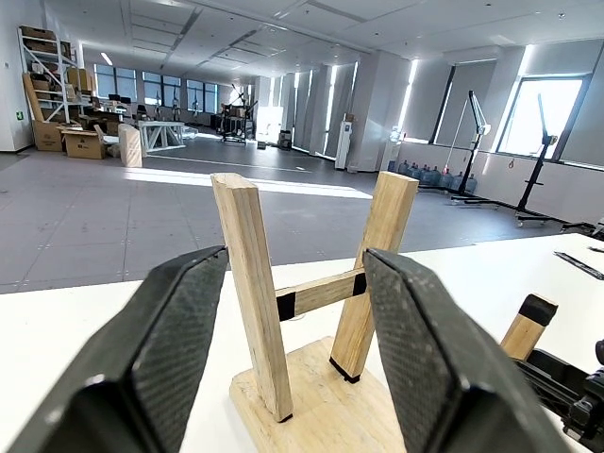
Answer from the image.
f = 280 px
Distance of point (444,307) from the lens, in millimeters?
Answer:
63 mm
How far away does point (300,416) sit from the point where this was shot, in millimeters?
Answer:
261 mm
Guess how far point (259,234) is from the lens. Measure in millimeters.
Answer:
187 mm
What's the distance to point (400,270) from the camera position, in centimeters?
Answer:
7.4 cm
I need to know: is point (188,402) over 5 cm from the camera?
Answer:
Yes
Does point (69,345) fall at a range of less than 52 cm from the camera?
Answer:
Yes
